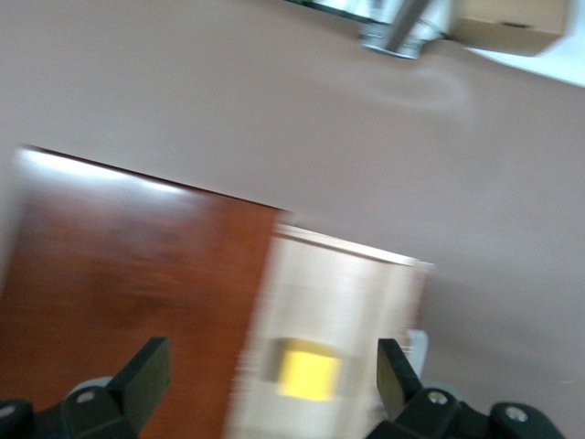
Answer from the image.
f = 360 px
Prompt: How far do you have to raise or lower the gripper, in its own frame, to point straight at the yellow block located at (309, 366)?
Options: up 12cm | down 12cm
Response: down 12cm

Prompt: After a 10cm push forward along its pointing axis, is the end effector still shy of the yellow block located at (309, 366)?
Options: Yes | No
Response: Yes

Prompt: Should the hand be moved left or right to match up with the yellow block located at (309, 366)?
Options: left | right
Response: right

